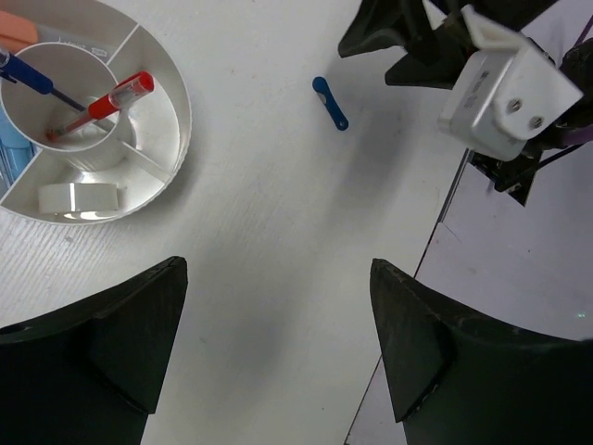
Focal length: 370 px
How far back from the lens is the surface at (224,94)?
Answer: Approx. 35.7 cm.
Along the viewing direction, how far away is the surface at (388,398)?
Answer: Approx. 43.4 cm.
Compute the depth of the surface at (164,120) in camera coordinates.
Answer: Approx. 33.8 cm.
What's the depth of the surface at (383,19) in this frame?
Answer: Approx. 24.5 cm.
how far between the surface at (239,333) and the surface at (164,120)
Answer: Approx. 21.9 cm.
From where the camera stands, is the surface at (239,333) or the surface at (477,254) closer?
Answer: The surface at (239,333).
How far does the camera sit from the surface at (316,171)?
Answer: Approx. 39.5 cm.
